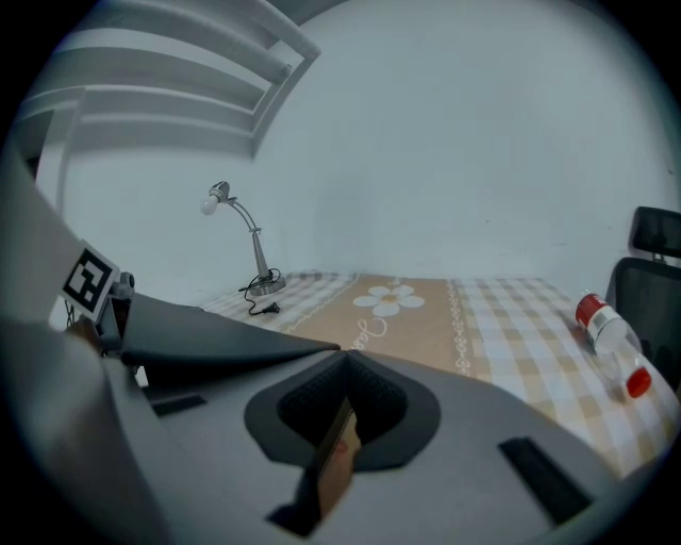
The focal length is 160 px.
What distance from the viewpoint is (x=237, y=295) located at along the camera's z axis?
594 millimetres

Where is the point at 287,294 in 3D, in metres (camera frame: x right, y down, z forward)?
(-0.202, 0.080, 0.542)

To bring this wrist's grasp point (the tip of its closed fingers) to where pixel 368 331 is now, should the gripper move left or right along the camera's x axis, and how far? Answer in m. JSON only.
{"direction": "right", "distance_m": 0.050}

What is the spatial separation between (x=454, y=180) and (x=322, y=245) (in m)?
0.536

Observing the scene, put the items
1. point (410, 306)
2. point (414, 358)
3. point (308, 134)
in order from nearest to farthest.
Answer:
point (414, 358) → point (410, 306) → point (308, 134)

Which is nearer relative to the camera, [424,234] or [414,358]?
[414,358]

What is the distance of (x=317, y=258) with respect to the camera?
0.703m

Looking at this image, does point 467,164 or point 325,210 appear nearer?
point 467,164

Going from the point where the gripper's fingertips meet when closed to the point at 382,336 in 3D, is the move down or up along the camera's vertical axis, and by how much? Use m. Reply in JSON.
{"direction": "down", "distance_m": 0.060}

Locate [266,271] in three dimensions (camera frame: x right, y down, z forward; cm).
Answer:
(-32.0, 0.1, 61.3)

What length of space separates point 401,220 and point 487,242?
0.927 ft

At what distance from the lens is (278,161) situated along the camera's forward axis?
66.7 cm

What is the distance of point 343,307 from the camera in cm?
39.3

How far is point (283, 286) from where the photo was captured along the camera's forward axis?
0.629 metres

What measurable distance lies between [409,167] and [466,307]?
0.437 m

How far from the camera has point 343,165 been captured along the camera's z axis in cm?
53.5

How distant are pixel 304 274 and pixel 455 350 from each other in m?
0.596

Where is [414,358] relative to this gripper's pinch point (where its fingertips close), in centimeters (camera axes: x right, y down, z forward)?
(10.5, 7.0, 9.3)

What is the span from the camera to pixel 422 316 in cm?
29.8

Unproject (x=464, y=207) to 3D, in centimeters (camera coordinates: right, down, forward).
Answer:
(35.9, -19.4, 39.6)

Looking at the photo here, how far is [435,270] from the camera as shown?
19.16 inches

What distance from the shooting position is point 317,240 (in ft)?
2.226

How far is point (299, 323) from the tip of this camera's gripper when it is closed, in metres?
0.262

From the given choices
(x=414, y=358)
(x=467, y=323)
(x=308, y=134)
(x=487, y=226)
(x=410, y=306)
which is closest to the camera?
(x=414, y=358)

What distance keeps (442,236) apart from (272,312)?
0.550m

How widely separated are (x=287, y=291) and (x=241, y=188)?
2.088 feet

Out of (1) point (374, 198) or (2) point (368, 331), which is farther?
(1) point (374, 198)
